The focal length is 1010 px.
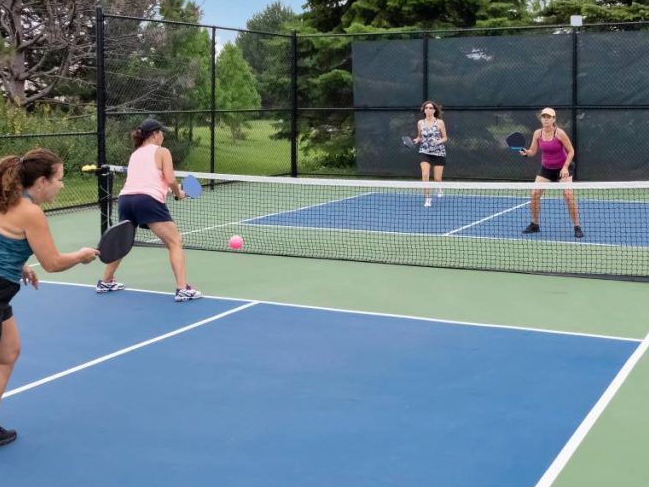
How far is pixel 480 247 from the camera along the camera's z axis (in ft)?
37.3

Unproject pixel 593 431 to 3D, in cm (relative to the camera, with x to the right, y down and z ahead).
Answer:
(138, 97, 523)

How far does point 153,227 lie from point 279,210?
6417 millimetres

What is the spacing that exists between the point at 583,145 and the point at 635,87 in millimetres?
1315

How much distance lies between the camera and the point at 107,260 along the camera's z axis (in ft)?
16.6

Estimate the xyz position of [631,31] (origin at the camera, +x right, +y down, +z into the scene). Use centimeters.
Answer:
(538, -371, 1781)

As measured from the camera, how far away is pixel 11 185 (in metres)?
4.61

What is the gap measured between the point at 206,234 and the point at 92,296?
388cm

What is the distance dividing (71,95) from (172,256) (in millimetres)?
17631

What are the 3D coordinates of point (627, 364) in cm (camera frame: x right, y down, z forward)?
(193, 77, 650)

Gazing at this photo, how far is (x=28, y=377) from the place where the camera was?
6.23 meters

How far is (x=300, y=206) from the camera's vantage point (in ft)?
51.6

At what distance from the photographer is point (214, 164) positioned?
710 inches

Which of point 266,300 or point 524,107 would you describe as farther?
point 524,107

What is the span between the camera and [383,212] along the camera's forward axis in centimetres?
1489

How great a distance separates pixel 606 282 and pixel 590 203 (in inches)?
258

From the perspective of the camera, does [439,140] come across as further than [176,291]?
Yes

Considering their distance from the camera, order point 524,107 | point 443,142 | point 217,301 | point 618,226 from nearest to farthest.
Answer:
1. point 217,301
2. point 618,226
3. point 443,142
4. point 524,107

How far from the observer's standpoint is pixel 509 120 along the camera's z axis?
18.7 meters

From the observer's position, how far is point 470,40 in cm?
1900

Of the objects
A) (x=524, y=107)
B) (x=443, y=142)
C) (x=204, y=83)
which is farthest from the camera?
(x=204, y=83)

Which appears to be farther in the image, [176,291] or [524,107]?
[524,107]

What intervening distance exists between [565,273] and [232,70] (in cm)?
2686
